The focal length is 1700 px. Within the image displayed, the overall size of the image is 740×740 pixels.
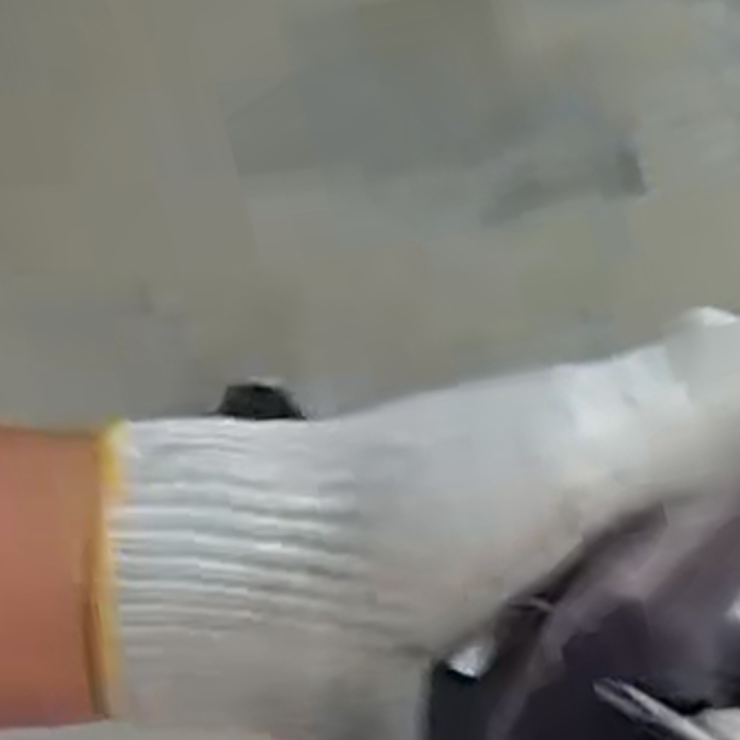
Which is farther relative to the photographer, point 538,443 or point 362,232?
point 362,232

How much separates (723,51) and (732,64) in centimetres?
1.2

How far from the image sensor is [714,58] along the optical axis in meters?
1.204

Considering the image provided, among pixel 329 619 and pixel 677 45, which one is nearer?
pixel 329 619

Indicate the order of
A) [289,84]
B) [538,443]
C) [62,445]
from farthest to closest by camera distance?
1. [289,84]
2. [62,445]
3. [538,443]

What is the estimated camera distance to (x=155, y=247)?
47.90 inches

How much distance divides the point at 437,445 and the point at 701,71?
0.916 metres

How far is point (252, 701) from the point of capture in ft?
1.177

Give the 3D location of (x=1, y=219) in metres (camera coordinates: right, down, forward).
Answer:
(-0.265, -0.108, 1.214)

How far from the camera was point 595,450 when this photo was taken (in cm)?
33.5

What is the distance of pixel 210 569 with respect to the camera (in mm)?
354

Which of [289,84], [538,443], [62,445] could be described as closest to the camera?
[538,443]

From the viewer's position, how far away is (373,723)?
0.357 metres

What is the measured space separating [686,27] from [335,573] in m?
0.940

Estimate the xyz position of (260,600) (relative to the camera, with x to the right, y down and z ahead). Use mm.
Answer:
(-23, 48, 350)

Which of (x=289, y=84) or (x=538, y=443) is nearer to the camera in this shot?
(x=538, y=443)

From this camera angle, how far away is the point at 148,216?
3.962 feet

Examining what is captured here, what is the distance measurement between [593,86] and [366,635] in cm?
91.3

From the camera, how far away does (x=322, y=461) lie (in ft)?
1.141

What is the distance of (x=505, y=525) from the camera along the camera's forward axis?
34.0cm

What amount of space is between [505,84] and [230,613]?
36.41 inches

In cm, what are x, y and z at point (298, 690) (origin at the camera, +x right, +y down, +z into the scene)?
(-1.5, 6.7, 35.4)

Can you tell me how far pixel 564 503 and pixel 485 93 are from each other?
0.921m
